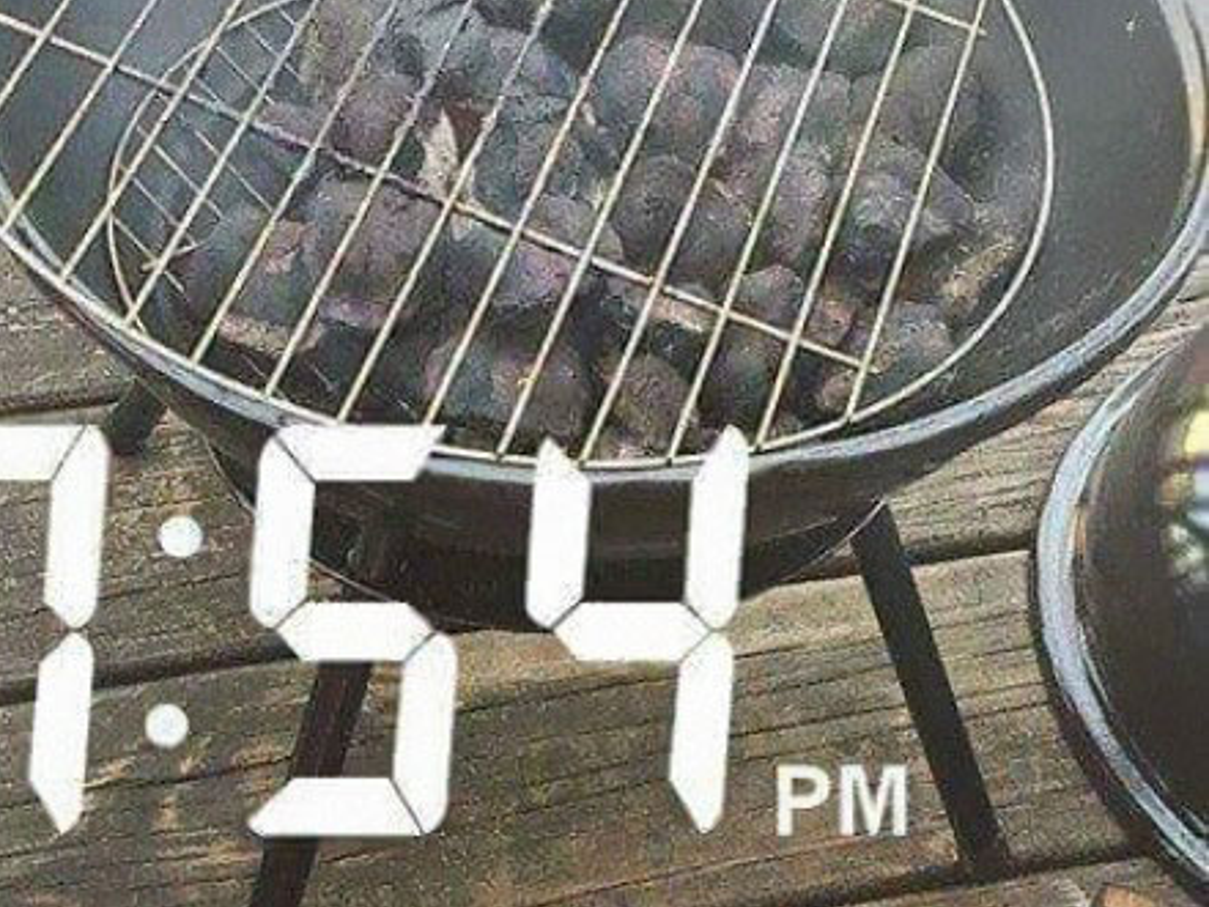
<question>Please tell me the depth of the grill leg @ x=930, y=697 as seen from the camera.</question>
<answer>105.3 cm</answer>
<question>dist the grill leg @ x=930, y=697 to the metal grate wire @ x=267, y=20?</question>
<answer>29.5 cm</answer>
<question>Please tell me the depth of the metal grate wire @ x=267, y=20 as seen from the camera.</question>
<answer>103.7 cm</answer>
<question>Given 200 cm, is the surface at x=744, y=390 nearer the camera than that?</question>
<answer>yep</answer>
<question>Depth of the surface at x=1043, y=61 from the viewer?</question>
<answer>100.3 cm</answer>
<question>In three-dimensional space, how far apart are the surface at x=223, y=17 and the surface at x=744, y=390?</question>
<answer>20.5 cm</answer>
